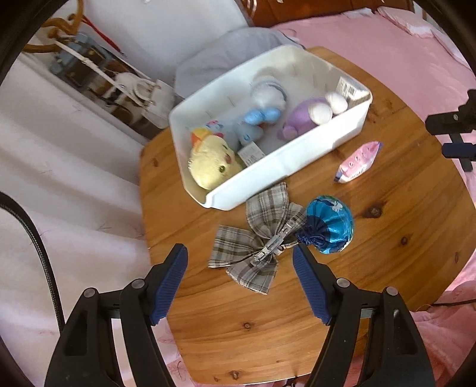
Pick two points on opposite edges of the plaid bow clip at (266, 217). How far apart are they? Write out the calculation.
True span ≈ 16.0 cm
Edges: (232, 278), (286, 185)
Span in pixels = √((286 − 232)² + (278 − 185)²) = 108 px
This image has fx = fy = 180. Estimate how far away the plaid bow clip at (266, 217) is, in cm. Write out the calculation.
Depth = focal length × true span ÷ span in pixels = 180 × 16.0 ÷ 108 = 26.7 cm
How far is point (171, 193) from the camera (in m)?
0.349
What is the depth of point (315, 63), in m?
0.253
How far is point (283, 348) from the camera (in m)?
0.193
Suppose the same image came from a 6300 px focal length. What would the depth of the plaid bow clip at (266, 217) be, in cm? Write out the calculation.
Depth = focal length × true span ÷ span in pixels = 6300 × 16.0 ÷ 108 = 933.3 cm
